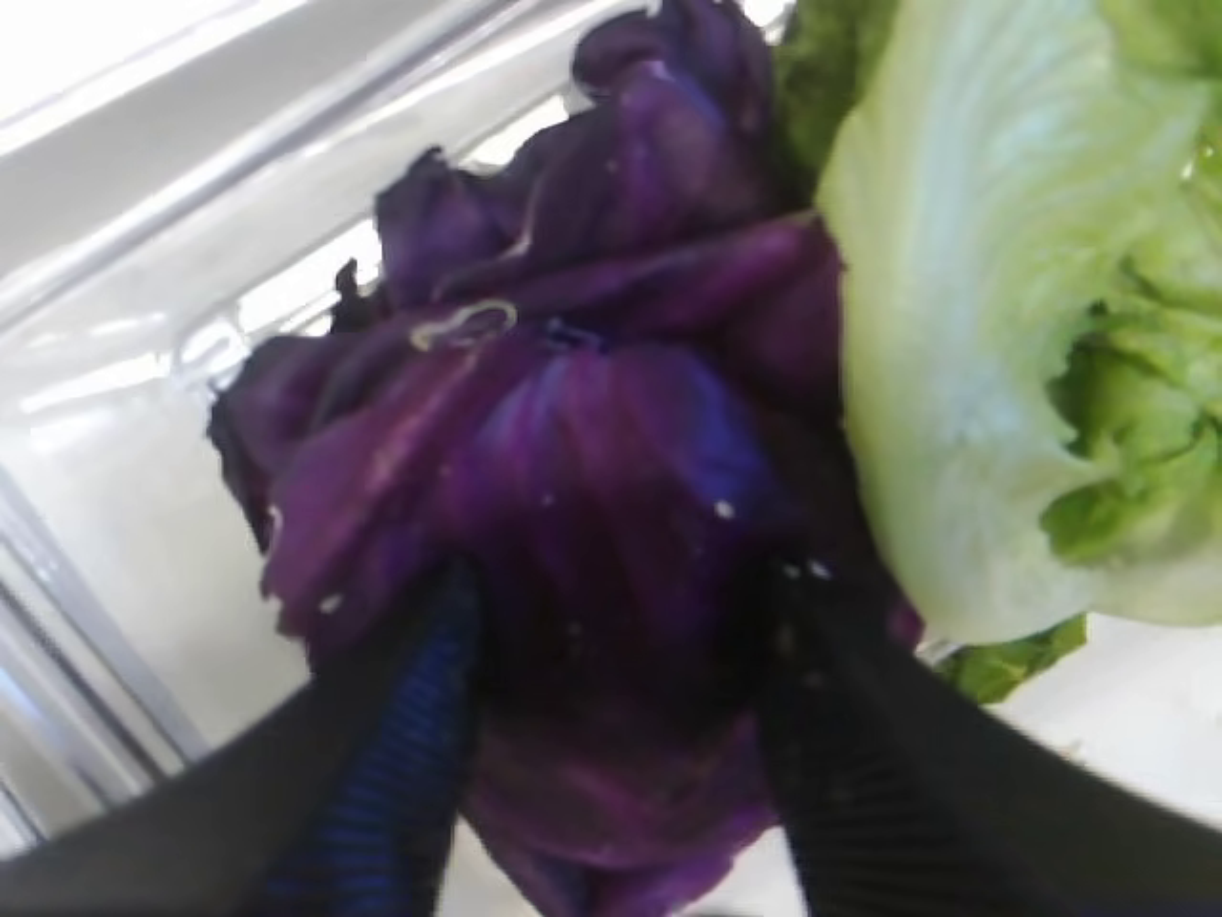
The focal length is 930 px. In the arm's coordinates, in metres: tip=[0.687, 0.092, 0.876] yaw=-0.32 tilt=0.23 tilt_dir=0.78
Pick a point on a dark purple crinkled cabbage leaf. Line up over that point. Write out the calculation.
Dark purple crinkled cabbage leaf: at (575, 497)
Going straight down, the gripper lands at: (621, 631)
Offset right in the image ≈ -0.006 m
Offset up in the image ≈ 0.022 m
Image right, in the arm's axes = (cos(yaw), sin(yaw)) = (cos(-0.32), sin(-0.32)) = (0.949, -0.315)
Image up, in the arm's axes = (-sin(yaw), cos(yaw)) = (0.315, 0.949)
Move = offset right × image right + offset up × image up = -0.006 × (0.949, -0.315) + 0.022 × (0.315, 0.949) = (0.001, 0.023) m
Target = tip + move = (0.687, 0.092) + (0.001, 0.023) = (0.688, 0.115) m
Length of the move = √(0.001² + 0.023²) = 0.023 m
Lined up before moving (within 0.02 m)? 0.023 ≥ 0.02, so no
